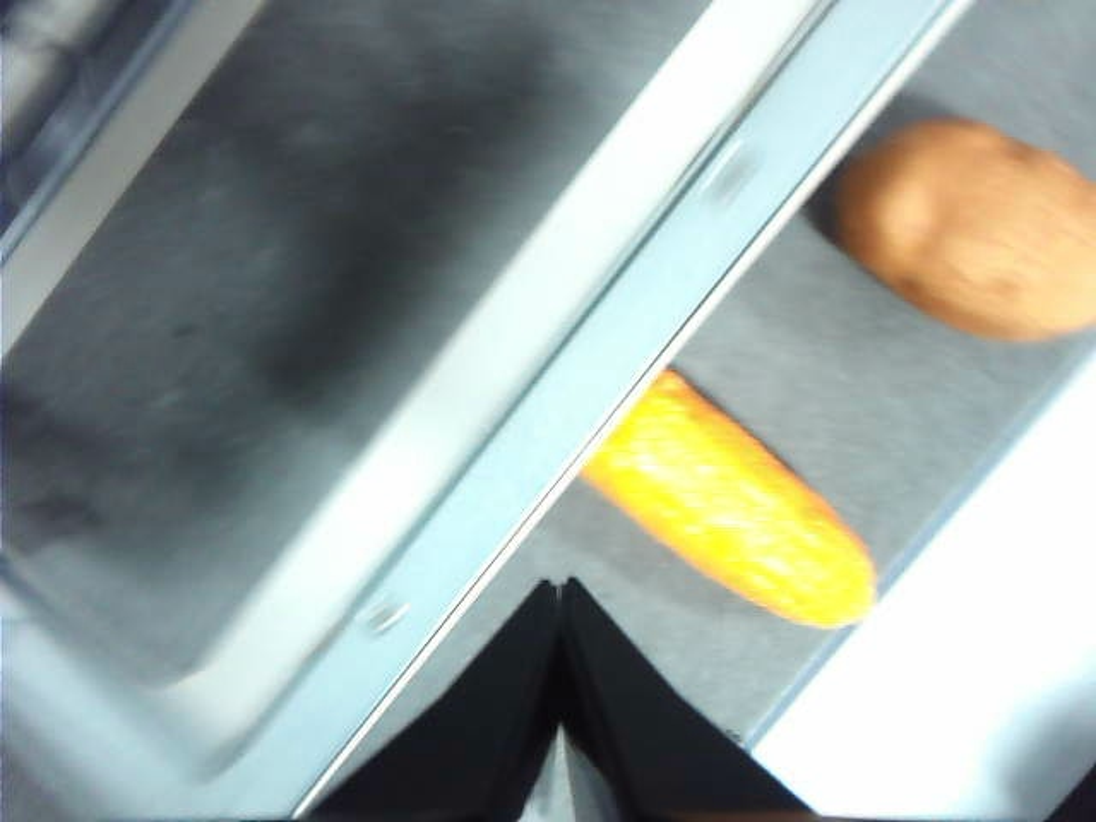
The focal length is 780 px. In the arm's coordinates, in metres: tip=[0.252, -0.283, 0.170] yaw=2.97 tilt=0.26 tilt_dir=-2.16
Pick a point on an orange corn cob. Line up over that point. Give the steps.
Orange corn cob: at (687, 471)
Going straight down, the gripper lands at: (541, 516)
Error right in the picture ≈ 0.049 m
Error up in the picture ≈ -0.003 m
Picture right, in the arm's axes = (cos(yaw), sin(yaw)) = (cos(2.97), sin(2.97)) = (-0.985, 0.171)
Picture up, in the arm's axes = (-sin(yaw), cos(yaw)) = (-0.171, -0.985)
Move = error right × picture right + error up × picture up = 0.049 × (-0.985, 0.171) + (-0.003) × (-0.171, -0.985) = (-0.048, 0.011) m
Goal = tip + move = (0.252, -0.283) + (-0.048, 0.011) = (0.204, -0.272) m
Distance to move = √((-0.048)² + 0.011²) = 0.049 m
Lined up before the move (within 0.02 m)? 0.049 ≥ 0.02, so no
